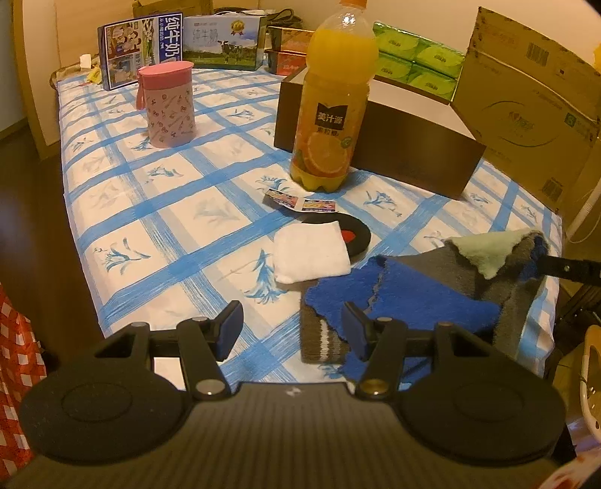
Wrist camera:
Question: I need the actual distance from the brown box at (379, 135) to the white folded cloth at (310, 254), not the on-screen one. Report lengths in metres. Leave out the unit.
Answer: 0.241

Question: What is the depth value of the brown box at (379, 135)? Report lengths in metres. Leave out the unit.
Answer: 0.394

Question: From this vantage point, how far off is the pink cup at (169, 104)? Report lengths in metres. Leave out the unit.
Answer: 0.376

